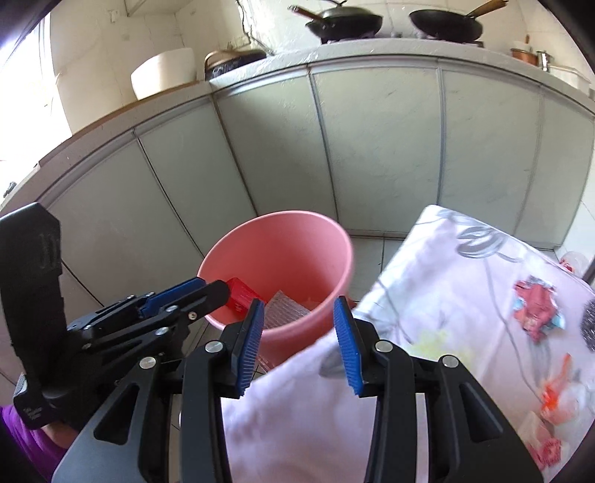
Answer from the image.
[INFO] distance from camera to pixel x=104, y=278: 41.4 centimetres.
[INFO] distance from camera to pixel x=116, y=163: 41.7 centimetres.
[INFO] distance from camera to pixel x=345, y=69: 51.8 centimetres.
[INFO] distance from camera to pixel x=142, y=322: 9.9 centimetres.
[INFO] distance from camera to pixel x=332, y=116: 64.1 centimetres.
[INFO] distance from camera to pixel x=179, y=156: 61.0 centimetres.
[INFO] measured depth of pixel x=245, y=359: 7.7 centimetres.
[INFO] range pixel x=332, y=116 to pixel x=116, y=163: 64.5 centimetres.
